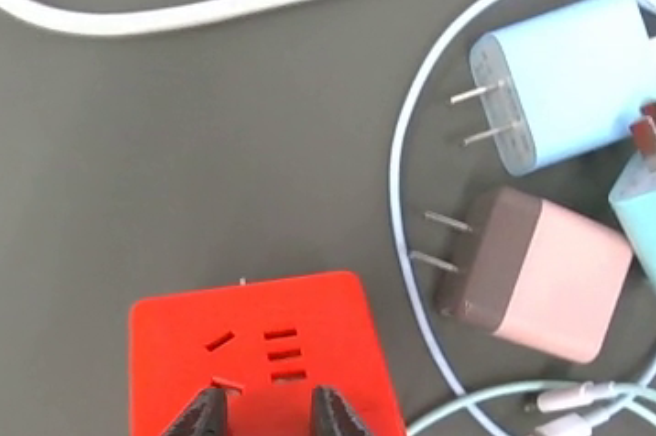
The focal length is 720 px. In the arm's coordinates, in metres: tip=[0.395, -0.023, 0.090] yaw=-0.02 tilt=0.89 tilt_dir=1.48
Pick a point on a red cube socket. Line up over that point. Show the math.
Red cube socket: pixel (268, 341)
Going straight down, the gripper lands at: (266, 401)
Offset right in the picture ≈ 0.001 m
Offset up in the picture ≈ 0.012 m
Picture right, in the arm's axes = (cos(yaw), sin(yaw)) = (cos(-0.02), sin(-0.02)) = (1.000, -0.020)
Picture up, in the arm's axes = (-sin(yaw), cos(yaw)) = (0.020, 1.000)
Move = offset right × picture right + offset up × picture up = 0.001 × (1.000, -0.020) + 0.012 × (0.020, 1.000) = (0.001, 0.012) m
New position = tip + move = (0.395, -0.023) + (0.001, 0.012) = (0.396, -0.011) m
Length of the move = √(0.001² + 0.012²) = 0.012 m
Already lined up (within 0.02 m)? 0.012 < 0.02, so yes
